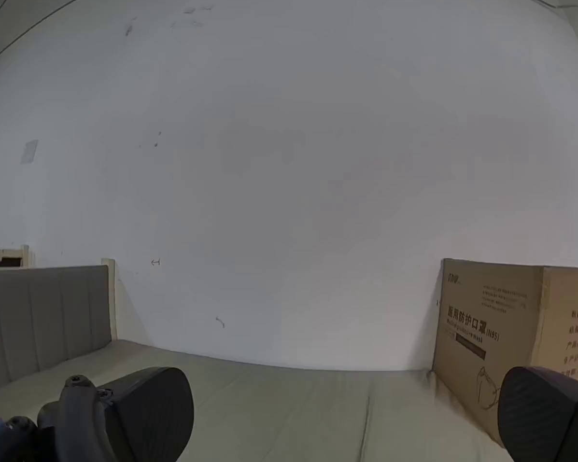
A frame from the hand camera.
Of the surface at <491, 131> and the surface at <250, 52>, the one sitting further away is the surface at <250, 52>.
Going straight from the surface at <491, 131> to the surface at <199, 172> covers 1392 millimetres.
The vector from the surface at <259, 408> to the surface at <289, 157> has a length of 945 millimetres.
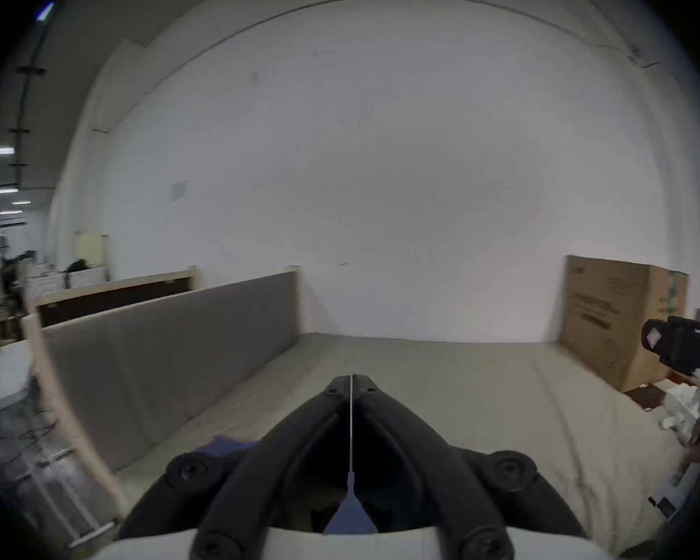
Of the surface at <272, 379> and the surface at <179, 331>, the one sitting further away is the surface at <272, 379>.
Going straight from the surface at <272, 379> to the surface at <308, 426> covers 804 millimetres.
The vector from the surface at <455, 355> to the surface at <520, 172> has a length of 1007 millimetres.
